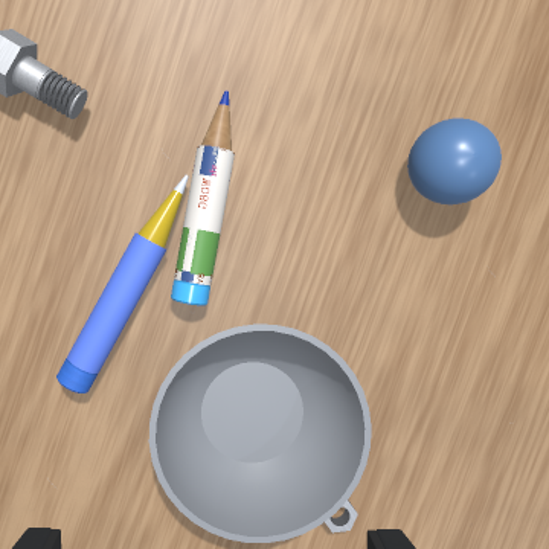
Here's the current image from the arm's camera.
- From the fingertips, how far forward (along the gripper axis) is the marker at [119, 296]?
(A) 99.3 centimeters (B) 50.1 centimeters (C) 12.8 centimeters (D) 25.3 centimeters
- C
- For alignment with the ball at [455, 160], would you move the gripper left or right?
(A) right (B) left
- A
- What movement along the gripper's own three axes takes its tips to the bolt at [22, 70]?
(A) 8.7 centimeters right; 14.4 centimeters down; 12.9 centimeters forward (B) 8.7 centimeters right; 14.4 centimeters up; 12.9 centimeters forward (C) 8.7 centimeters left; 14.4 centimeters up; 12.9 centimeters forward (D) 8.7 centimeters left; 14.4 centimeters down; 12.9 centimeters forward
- C
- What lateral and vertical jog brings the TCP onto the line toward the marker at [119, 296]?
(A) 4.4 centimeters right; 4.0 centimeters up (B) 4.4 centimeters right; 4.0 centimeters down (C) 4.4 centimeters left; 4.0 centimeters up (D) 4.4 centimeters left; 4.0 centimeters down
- C
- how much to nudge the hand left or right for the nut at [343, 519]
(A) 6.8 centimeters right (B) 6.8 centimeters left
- A
